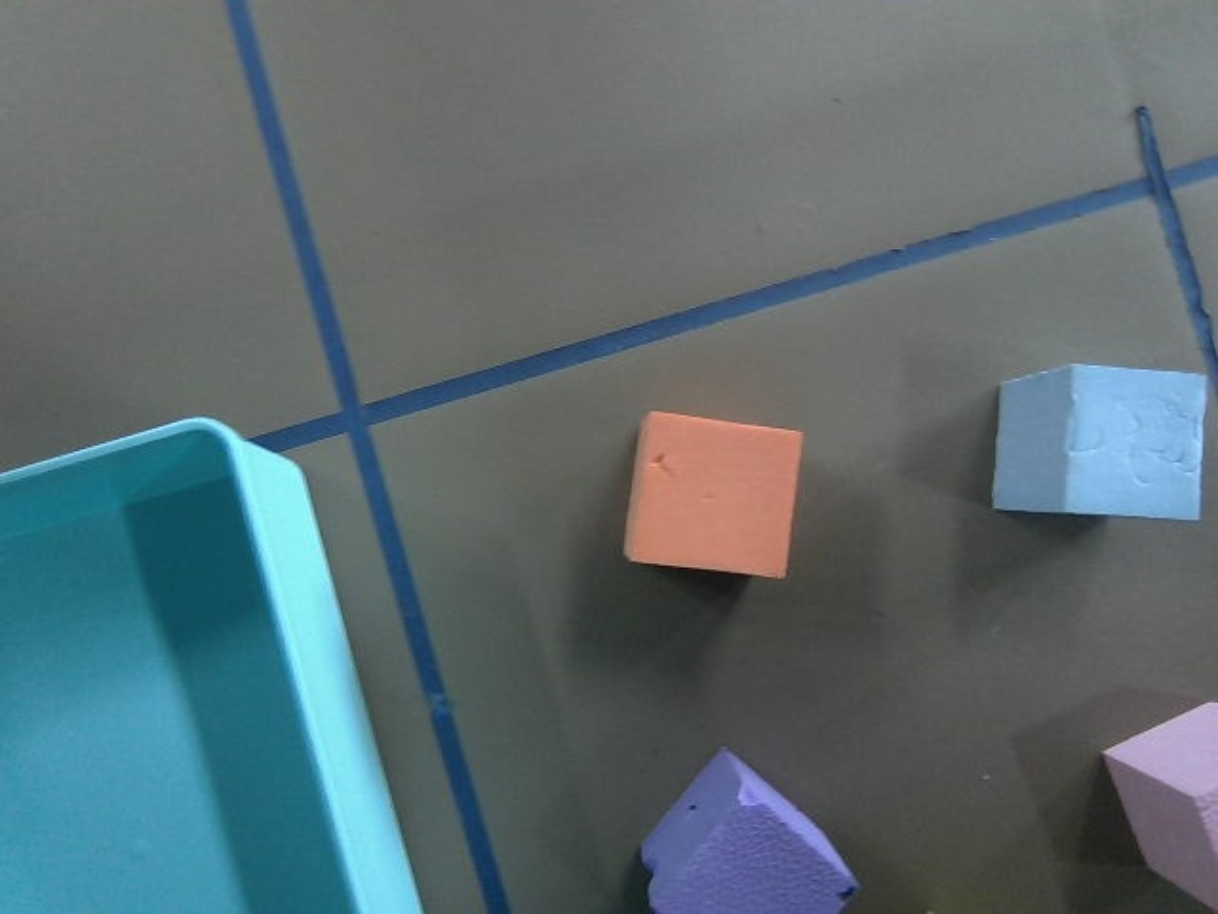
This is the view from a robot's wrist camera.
[request] Dragging the teal tray @ (x=193, y=766) to the right in the image: away from the centre or toward the centre?
A: toward the centre B: away from the centre
[reply] A
[request] After turning this image 90 degrees to the left, is the teal tray @ (x=193, y=766) in the bottom or top half?
A: bottom B: top
[reply] A
